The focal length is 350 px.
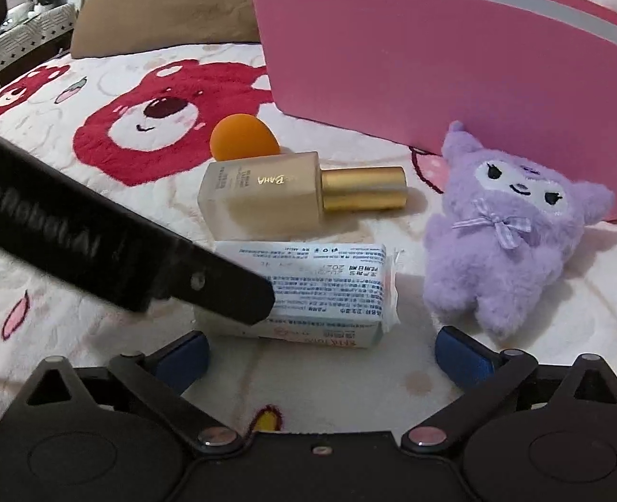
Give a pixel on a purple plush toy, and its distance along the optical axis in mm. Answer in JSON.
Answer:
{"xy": [508, 228], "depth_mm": 125}

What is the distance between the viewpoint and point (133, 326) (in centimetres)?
14.6

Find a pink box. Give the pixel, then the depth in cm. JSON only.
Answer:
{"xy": [460, 65], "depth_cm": 16.3}

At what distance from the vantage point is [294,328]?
0.414 feet

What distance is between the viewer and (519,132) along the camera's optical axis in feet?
0.556

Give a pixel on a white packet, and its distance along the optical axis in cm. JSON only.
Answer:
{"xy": [326, 285], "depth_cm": 12.8}

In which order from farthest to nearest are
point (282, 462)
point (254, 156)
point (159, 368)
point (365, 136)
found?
point (365, 136) → point (254, 156) → point (159, 368) → point (282, 462)

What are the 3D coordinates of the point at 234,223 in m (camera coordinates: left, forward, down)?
(0.037, 0.176, -0.014)

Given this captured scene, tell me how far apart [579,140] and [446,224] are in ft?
0.343

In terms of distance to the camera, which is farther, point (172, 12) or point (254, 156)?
point (172, 12)

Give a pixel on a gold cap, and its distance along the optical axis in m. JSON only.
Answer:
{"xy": [366, 189], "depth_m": 0.177}

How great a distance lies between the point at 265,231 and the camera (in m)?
0.179

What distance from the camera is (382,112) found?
0.713 ft

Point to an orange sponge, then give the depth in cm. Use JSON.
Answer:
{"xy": [243, 142], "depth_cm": 20.4}

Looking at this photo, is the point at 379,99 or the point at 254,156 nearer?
the point at 254,156

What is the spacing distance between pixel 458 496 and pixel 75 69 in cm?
79.2

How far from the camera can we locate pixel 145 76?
392 millimetres

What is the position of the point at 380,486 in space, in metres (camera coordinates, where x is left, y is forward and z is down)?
(-0.011, 0.045, 0.037)

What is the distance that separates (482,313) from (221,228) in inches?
5.14

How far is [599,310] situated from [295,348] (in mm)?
142

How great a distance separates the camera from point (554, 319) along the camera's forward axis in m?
0.125

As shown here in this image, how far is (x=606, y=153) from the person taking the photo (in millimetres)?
141
